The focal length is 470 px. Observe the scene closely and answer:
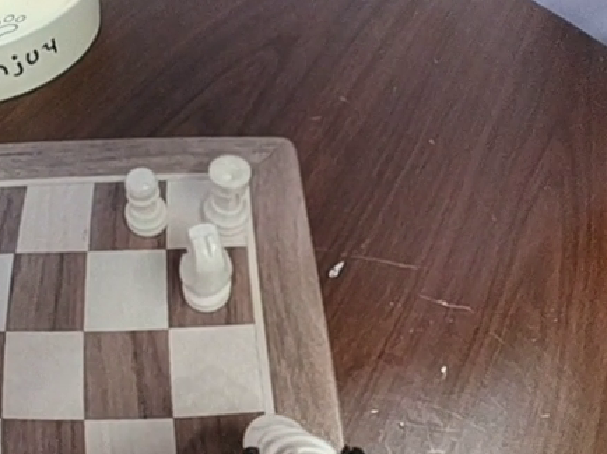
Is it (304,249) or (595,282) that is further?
(595,282)

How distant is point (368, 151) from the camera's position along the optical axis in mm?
242

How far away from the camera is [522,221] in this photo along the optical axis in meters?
0.239

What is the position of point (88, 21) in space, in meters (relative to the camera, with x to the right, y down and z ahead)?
(-0.124, -0.119, 0.236)

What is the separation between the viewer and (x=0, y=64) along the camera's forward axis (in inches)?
7.86

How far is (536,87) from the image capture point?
309 millimetres

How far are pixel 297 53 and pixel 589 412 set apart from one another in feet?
0.843

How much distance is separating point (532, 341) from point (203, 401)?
15.4cm

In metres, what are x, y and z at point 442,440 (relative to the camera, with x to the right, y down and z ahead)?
(0.057, 0.087, 0.173)

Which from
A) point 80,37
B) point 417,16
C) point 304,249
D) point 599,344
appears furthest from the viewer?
point 417,16

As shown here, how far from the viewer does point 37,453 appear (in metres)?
0.122

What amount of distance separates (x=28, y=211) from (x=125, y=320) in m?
0.061

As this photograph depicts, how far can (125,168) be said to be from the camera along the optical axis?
182 mm

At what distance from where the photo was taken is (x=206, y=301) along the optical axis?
0.503 feet

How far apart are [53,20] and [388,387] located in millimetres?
239

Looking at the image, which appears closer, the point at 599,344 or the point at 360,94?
the point at 599,344

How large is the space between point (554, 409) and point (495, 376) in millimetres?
36

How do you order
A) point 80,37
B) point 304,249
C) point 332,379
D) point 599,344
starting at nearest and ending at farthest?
point 332,379
point 304,249
point 599,344
point 80,37

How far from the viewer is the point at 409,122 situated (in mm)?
260

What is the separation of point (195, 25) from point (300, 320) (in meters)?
0.204

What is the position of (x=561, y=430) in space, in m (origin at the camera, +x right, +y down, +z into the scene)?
(0.120, 0.094, 0.182)

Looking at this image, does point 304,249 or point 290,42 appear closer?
point 304,249

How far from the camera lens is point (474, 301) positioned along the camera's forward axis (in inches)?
8.22
